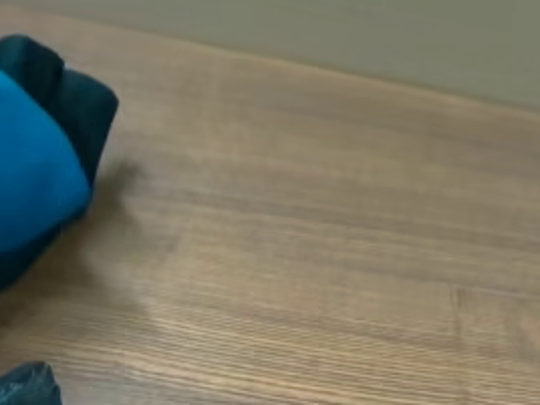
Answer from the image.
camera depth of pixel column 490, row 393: 12.4in
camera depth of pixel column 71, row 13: 24.6in
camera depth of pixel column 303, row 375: 12.4in
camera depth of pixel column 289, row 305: 13.9in
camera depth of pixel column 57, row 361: 12.3in
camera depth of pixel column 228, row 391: 12.0in
